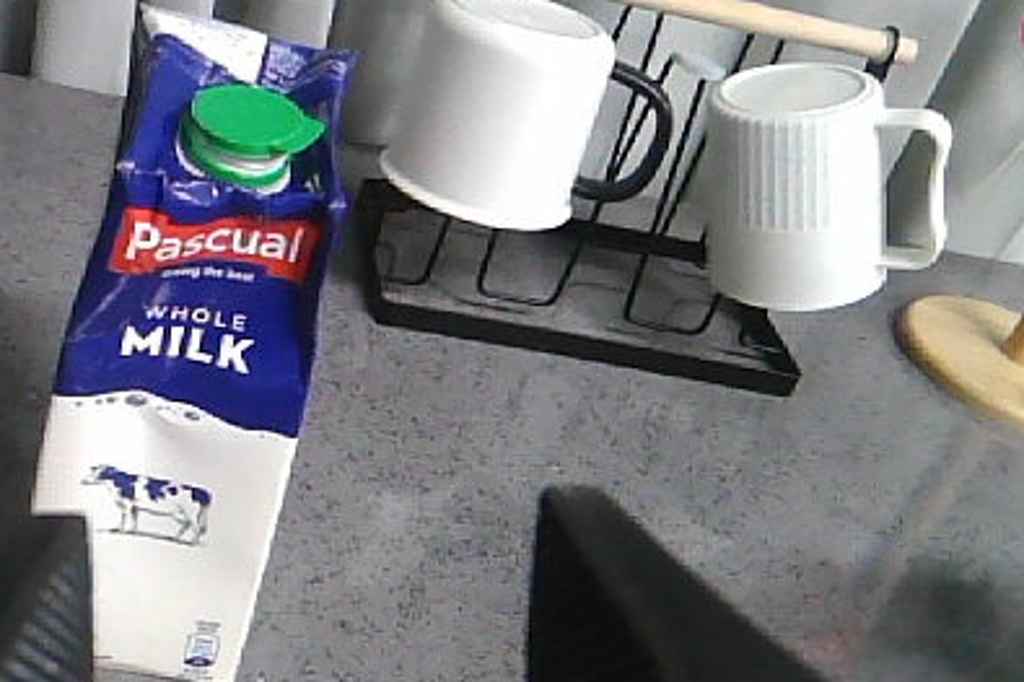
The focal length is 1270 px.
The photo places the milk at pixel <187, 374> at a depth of 14 in.
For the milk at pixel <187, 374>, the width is 3 in.
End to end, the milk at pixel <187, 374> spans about 8 in.
